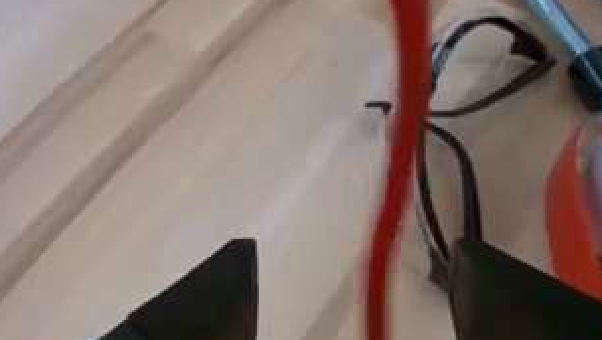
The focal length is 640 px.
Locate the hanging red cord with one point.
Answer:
[411,95]

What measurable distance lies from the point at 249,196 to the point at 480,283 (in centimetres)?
19.3

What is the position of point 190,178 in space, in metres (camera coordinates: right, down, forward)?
(-0.049, 0.004, 0.280)

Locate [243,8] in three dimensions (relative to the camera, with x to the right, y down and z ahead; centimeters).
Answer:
(-3.1, -8.7, 34.3)

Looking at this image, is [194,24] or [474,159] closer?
[474,159]

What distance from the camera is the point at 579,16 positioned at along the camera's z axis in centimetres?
35.1

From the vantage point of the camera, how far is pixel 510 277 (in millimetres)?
87

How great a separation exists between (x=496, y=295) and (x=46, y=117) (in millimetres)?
259

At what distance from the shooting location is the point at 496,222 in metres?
0.275

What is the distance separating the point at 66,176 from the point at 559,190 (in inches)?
8.10

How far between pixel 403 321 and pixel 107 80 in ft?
0.590

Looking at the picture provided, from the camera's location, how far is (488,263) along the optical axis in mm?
92

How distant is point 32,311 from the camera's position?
24.3 cm

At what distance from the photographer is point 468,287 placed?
9.3cm

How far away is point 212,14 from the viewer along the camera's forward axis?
33.9cm

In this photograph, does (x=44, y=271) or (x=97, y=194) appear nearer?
(x=44, y=271)

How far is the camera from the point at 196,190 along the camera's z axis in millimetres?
276

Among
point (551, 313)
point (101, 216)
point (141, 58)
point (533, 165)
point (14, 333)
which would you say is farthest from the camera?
point (141, 58)
